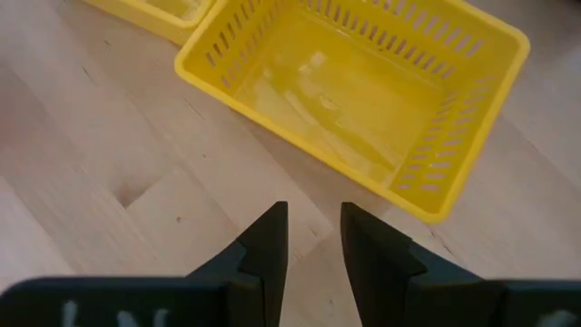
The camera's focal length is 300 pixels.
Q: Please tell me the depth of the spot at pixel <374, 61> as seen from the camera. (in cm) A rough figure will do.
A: 20
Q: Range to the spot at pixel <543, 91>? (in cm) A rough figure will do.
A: 20
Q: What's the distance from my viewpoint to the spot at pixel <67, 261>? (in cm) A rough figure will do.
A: 18
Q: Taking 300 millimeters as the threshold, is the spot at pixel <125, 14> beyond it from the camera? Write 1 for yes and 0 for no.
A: 0
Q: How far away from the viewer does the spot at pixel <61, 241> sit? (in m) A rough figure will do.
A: 0.18
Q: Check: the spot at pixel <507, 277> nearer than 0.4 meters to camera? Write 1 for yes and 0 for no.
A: 1
